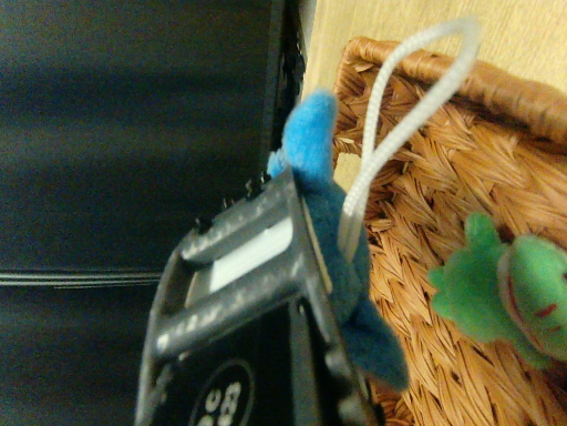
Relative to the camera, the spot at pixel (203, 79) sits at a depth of 0.470 m.
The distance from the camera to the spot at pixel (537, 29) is 0.143 m.
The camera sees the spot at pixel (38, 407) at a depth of 0.592 m.
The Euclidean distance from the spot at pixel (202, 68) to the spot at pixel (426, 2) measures 0.337 m.
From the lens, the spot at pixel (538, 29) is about 0.142 m away.
